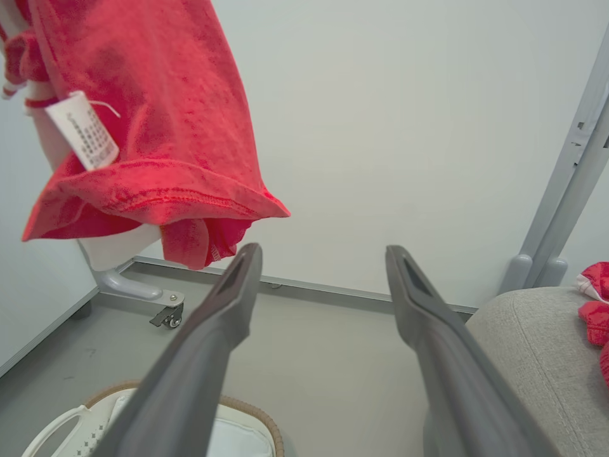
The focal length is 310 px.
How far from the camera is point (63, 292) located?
0.654 m

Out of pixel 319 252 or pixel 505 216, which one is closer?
pixel 505 216

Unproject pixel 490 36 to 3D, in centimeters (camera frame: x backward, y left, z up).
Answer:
(-46.5, -28.9, 29.9)

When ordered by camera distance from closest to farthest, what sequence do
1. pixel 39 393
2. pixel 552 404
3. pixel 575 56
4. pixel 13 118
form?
pixel 552 404, pixel 575 56, pixel 13 118, pixel 39 393

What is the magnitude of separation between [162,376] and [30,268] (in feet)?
2.332

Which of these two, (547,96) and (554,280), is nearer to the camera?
(547,96)

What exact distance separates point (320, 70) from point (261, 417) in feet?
1.812

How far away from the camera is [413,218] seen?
635 mm

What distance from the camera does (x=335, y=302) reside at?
32.54 inches

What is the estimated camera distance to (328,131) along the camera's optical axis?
1.935 feet

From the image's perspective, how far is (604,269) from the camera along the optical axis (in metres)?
0.338

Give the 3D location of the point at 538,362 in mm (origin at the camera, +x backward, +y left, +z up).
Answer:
(-293, -230, -132)

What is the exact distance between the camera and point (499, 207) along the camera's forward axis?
58.5 centimetres

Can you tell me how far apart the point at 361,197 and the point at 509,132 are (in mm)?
284

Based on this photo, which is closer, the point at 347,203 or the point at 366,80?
the point at 366,80

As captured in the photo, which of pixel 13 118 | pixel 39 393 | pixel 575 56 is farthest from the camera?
pixel 39 393

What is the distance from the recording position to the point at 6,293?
0.544 m

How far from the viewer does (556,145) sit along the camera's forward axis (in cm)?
51.5

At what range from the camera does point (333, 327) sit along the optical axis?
0.750 metres

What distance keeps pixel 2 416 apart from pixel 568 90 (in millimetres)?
1144

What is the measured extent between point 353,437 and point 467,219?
0.456 meters

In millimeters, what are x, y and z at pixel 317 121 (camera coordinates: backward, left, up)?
(-585, -25, 201)

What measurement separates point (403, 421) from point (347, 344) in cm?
19.3
